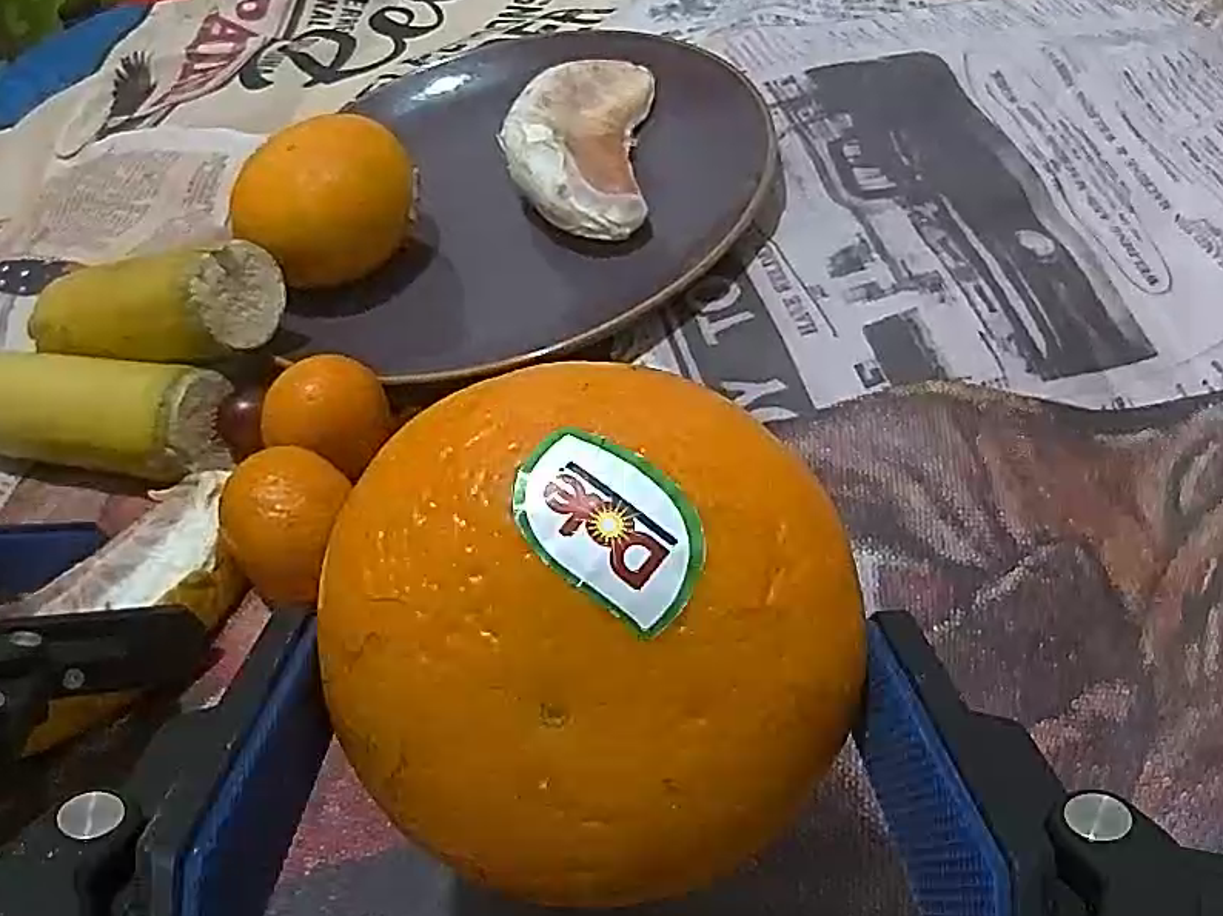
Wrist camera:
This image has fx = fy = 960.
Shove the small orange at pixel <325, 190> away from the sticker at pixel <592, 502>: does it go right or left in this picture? left
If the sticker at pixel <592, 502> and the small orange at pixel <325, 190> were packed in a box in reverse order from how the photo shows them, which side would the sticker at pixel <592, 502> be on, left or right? left
